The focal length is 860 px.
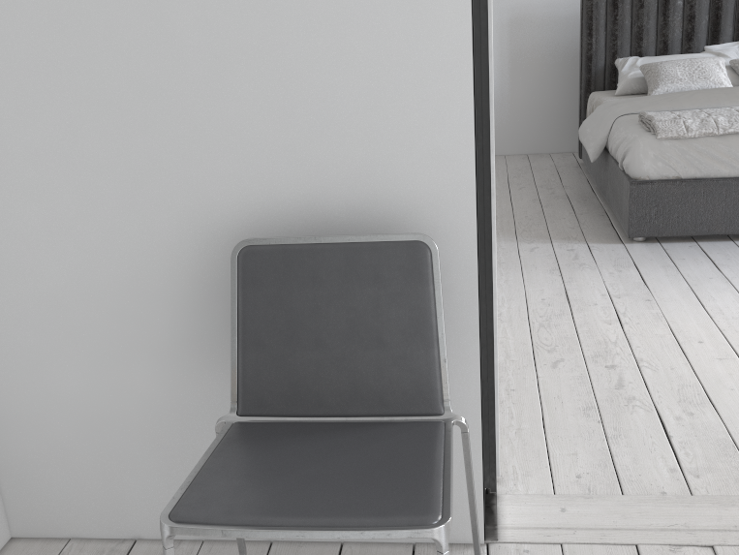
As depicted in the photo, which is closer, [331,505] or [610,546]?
[331,505]

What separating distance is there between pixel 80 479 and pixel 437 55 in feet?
4.33

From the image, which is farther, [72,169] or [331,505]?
[72,169]

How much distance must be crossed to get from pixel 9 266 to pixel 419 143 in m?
0.96

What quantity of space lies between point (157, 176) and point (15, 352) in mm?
568

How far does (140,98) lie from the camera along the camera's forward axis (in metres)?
1.78

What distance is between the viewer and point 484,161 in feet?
6.42

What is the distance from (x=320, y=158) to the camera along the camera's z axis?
1.78 meters

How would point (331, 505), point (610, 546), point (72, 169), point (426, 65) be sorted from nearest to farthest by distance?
point (331, 505) < point (426, 65) < point (72, 169) < point (610, 546)

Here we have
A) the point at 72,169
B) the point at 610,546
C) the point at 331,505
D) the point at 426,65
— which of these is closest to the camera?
the point at 331,505

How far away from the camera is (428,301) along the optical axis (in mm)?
1693

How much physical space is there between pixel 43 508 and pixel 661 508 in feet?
5.04

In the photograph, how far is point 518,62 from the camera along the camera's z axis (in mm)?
6466

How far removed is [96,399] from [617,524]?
128 centimetres

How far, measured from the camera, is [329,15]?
1.69 m

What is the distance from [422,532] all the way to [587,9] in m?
5.20

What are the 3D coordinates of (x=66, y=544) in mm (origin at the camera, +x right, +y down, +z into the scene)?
(-757, 668, 2145)

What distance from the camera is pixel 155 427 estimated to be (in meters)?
2.03

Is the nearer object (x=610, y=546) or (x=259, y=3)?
(x=259, y=3)

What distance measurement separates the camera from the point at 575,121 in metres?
6.55

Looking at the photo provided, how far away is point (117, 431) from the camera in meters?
2.05

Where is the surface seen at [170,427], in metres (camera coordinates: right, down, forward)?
(-0.47, 0.35, 2.03)

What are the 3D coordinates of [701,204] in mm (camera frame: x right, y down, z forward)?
(1605, -351, 4130)
